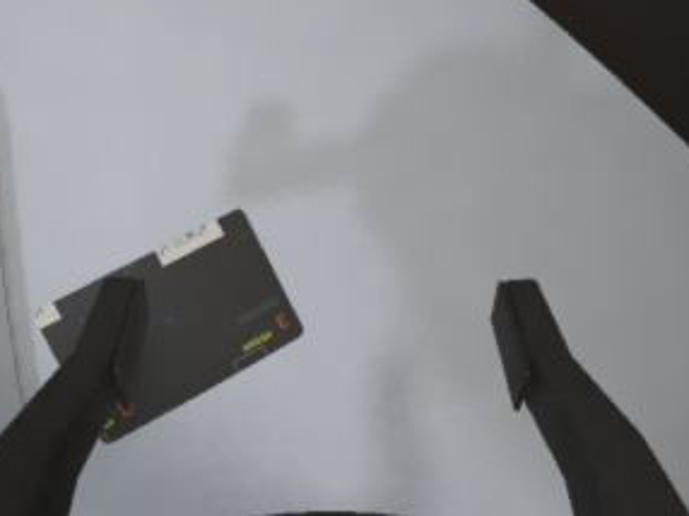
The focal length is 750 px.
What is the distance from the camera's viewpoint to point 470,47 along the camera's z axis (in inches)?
12.63

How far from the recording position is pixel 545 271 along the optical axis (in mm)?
333

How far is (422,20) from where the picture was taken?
31.1 centimetres

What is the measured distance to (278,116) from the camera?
284mm

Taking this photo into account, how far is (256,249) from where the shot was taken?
0.912ft

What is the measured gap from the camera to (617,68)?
0.53m

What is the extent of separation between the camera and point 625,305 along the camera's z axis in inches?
13.87
